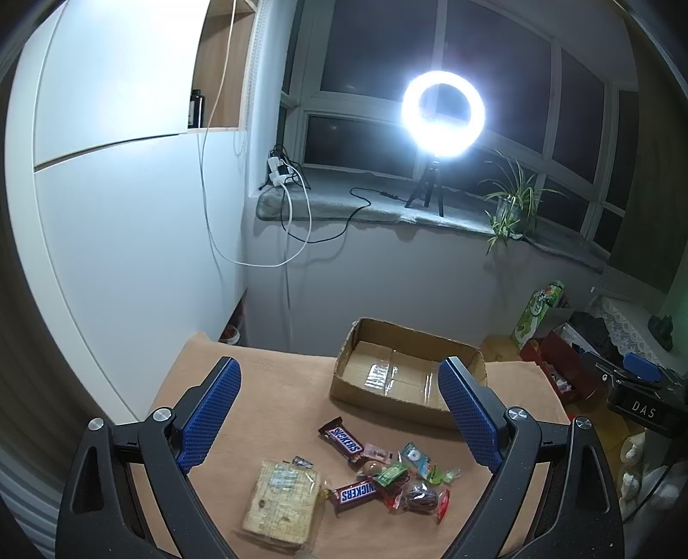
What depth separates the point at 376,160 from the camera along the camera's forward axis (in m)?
1.377

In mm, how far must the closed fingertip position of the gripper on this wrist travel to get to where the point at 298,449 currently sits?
285

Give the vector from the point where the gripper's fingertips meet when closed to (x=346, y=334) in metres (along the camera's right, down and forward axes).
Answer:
(0.028, 0.145, 0.846)

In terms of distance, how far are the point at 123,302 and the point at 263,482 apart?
29.8 cm

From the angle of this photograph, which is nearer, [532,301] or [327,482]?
[327,482]

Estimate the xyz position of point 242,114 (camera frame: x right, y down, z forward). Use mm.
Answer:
(-264, -471, 577)

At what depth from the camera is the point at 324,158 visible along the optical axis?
4.505 ft

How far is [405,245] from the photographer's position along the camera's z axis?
0.793 m

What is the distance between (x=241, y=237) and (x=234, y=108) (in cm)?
38.7

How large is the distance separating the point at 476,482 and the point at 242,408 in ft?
1.276

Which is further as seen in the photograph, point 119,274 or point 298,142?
point 298,142

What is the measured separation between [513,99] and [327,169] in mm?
1316

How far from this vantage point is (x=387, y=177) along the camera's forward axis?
1.363 m

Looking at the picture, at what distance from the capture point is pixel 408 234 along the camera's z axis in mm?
775

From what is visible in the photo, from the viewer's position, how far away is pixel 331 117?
4.078 feet

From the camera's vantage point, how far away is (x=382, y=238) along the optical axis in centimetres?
78.5

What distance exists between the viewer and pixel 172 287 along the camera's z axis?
0.405m

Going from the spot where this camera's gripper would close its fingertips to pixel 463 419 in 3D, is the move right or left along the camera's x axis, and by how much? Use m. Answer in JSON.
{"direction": "right", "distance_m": 0.048}

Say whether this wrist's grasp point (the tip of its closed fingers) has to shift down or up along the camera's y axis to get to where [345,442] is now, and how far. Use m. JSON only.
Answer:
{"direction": "down", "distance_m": 0.188}

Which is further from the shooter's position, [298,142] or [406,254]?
[298,142]

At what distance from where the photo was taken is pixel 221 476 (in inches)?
10.36

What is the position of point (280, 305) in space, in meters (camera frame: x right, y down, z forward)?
(-0.209, 0.070, 0.920)

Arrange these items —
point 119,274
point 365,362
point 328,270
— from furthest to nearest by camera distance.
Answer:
point 328,270, point 365,362, point 119,274

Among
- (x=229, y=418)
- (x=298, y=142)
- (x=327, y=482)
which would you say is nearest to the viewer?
(x=327, y=482)

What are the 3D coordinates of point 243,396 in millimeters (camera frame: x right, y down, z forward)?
(-156, 181, 386)

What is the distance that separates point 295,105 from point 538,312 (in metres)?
1.500

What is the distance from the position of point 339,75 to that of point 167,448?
1575 mm
